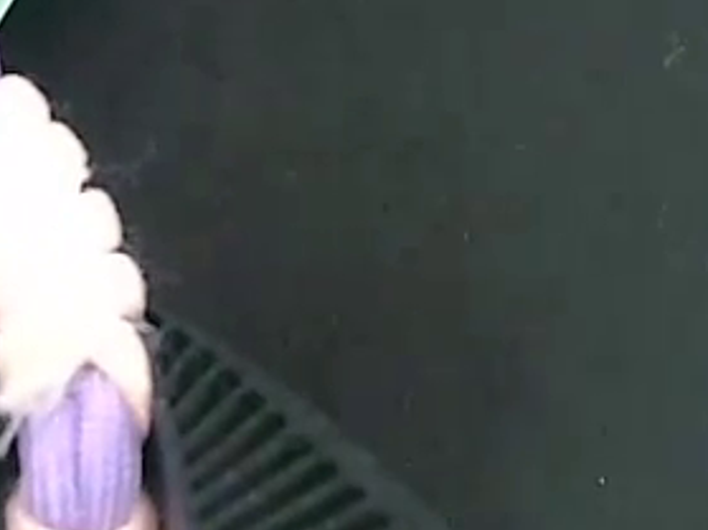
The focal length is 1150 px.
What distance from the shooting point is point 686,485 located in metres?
0.326

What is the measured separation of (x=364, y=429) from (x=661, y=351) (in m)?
0.093

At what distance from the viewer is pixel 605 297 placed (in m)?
0.312

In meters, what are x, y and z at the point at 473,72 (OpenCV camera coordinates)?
(0.029, -0.048, 0.291)

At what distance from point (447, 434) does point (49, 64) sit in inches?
5.08

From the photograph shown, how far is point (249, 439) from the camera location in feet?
0.356

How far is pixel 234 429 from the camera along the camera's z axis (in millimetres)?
110

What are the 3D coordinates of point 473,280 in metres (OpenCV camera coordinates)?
(0.029, 0.003, 0.290)

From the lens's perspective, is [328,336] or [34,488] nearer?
[34,488]

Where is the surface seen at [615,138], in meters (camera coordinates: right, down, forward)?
(0.067, -0.034, 0.316)

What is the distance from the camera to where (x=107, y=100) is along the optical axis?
0.781 ft

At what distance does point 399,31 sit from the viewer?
11.00 inches

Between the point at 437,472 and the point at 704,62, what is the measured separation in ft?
0.456

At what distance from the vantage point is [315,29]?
26.7 cm

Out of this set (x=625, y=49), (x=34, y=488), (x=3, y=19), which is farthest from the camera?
(x=625, y=49)

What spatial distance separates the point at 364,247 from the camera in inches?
10.75

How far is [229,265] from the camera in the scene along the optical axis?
25.4 centimetres

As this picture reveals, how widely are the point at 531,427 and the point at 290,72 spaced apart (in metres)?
0.107

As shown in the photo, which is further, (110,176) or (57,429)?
(110,176)

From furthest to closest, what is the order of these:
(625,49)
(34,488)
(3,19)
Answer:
(625,49) → (3,19) → (34,488)

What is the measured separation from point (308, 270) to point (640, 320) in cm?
10.0

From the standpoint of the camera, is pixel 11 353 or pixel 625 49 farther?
pixel 625 49

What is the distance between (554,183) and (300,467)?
210 mm
